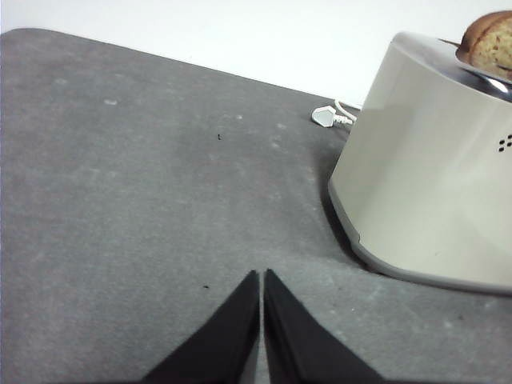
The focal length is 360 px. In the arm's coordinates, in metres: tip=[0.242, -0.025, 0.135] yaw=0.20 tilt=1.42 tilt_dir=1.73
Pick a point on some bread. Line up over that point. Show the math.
Bread: at (490, 41)
Going straight down, the gripper lands: below the picture
Offset right in the picture ≈ 0.171 m
Offset up in the picture ≈ 0.236 m
Picture right, in the arm's axes = (cos(yaw), sin(yaw)) = (cos(0.20), sin(0.20)) = (0.980, 0.199)
Picture up, in the arm's axes = (-sin(yaw), cos(yaw)) = (-0.199, 0.980)
Move = offset right * picture right + offset up * picture up = 0.171 * (0.980, 0.199) + 0.236 * (-0.199, 0.980) = (0.121, 0.265) m
Goal = tip + move = (0.242, -0.025) + (0.121, 0.265) = (0.363, 0.240) m
Distance to move = sqrt(0.121^2 + 0.265^2) = 0.291 m
Lined up before the move (within 0.02 m)? 0.291 >= 0.02, so no
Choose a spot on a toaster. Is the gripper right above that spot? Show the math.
Toaster: at (431, 167)
Going straight down, the gripper lands: below the picture
Offset right in the picture ≈ 0.123 m
Offset up in the picture ≈ 0.144 m
Picture right, in the arm's axes = (cos(yaw), sin(yaw)) = (cos(0.20), sin(0.20)) = (0.980, 0.199)
Picture up, in the arm's axes = (-sin(yaw), cos(yaw)) = (-0.199, 0.980)
Move = offset right * picture right + offset up * picture up = 0.123 * (0.980, 0.199) + 0.144 * (-0.199, 0.980) = (0.092, 0.166) m
Goal = tip + move = (0.242, -0.025) + (0.092, 0.166) = (0.334, 0.141) m
Distance to move = sqrt(0.092^2 + 0.166^2) = 0.190 m
Lined up (within 0.02 m)? 0.190 >= 0.02, so no
